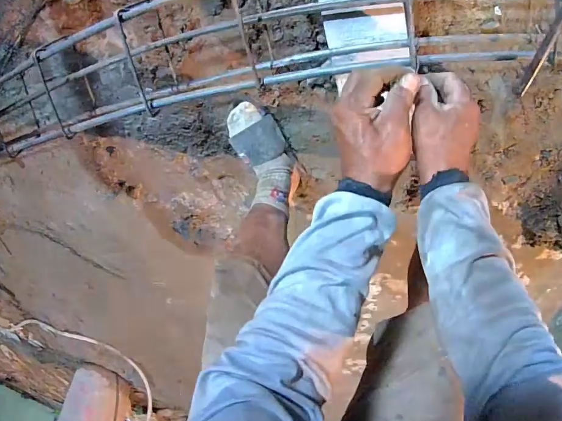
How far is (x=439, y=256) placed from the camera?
32.2 cm

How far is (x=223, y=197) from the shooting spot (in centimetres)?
95.6

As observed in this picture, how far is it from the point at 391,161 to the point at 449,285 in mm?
123

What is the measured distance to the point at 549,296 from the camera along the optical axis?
108.4 centimetres

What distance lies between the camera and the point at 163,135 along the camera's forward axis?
848 millimetres

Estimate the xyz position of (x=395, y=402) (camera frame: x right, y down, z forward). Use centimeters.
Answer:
(14.8, 27.3, 46.1)

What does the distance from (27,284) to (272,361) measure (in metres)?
1.989

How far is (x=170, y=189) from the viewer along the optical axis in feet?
3.208

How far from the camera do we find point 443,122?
12.71 inches

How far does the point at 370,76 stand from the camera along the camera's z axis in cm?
31.4

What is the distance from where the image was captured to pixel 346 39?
0.429 metres

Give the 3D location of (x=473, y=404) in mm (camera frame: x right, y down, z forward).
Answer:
(152, 168, 256)

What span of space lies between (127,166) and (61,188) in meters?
0.325

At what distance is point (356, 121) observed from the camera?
310 millimetres

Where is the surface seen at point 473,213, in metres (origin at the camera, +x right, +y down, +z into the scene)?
(0.167, 0.004, 0.299)
